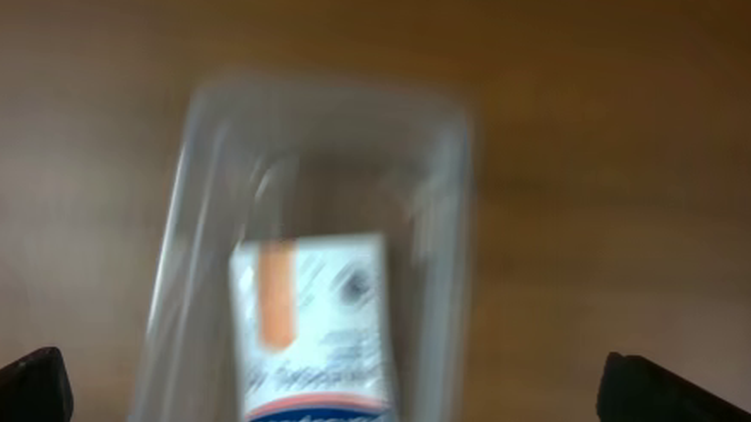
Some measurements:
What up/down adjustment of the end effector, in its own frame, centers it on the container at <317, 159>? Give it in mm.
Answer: 57 down
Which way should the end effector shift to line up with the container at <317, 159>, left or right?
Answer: left
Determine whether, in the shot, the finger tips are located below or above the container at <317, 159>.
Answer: below
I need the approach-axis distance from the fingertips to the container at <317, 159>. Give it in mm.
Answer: 229
